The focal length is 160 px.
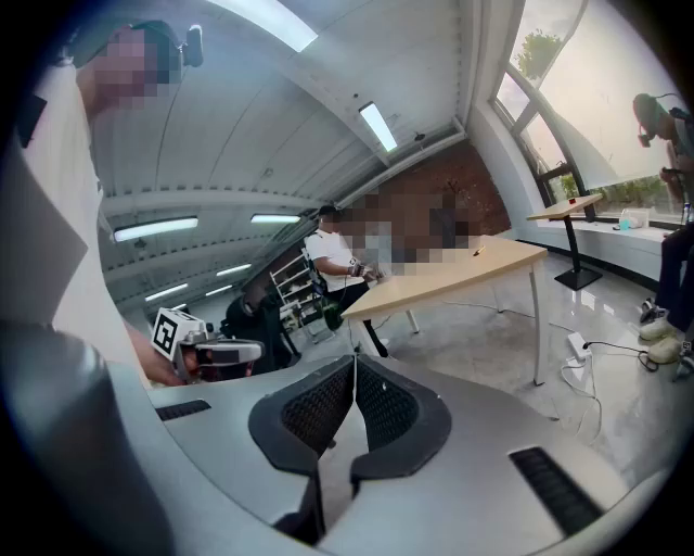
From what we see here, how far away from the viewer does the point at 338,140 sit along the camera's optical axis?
218.0 cm

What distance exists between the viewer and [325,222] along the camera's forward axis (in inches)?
58.58

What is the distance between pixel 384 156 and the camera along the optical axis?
2.80m

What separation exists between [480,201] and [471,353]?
323.4cm

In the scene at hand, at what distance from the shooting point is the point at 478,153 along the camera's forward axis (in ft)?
8.13

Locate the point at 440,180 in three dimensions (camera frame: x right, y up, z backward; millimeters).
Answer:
(1881, 2041, -2968)

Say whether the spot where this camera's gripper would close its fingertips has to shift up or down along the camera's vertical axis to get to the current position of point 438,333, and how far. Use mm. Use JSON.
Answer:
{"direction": "down", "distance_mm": 537}

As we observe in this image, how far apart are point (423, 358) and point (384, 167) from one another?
3837mm

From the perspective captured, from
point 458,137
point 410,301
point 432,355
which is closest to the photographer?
point 410,301

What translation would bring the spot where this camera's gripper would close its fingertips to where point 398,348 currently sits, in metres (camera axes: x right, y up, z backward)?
(0.504, -0.709, -1.548)

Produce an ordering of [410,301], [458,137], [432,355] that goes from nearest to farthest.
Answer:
1. [410,301]
2. [432,355]
3. [458,137]

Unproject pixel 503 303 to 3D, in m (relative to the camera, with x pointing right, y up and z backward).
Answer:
(1.499, -0.263, -1.282)

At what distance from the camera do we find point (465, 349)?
45.32 inches

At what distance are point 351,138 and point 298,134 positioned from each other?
902 mm

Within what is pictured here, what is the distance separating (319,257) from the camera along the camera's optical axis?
1404mm

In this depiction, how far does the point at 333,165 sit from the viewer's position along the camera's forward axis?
2728mm

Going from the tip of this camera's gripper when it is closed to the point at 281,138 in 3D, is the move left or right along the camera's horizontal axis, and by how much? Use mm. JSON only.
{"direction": "left", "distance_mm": 939}

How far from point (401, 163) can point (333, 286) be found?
3065mm

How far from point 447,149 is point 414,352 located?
397.5 centimetres

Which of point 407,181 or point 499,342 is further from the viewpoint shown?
point 407,181

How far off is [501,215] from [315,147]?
3770 millimetres

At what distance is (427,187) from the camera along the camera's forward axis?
3.10 m

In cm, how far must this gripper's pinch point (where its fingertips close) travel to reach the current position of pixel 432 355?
152.7

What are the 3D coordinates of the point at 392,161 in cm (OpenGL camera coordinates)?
(86.8, 252.0, -311.6)

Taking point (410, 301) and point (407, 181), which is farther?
point (407, 181)

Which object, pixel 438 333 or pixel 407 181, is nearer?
pixel 438 333

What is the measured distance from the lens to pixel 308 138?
6.300 feet
